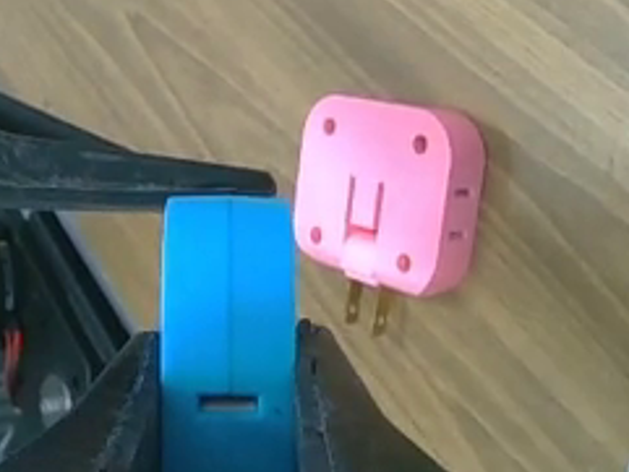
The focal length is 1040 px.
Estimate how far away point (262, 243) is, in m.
0.130
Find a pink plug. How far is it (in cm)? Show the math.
Position in the image: (387, 170)
Edges: (374, 285), (400, 104)
Apparent size = √((400 − 374)² + (285 − 104)²) = 183 px
Physical size ≈ 5.6 cm
Depth = focal length × physical size / apparent size = 1040 × 5.6 / 183 = 31.8 cm
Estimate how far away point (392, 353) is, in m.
0.334
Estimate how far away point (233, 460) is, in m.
0.122
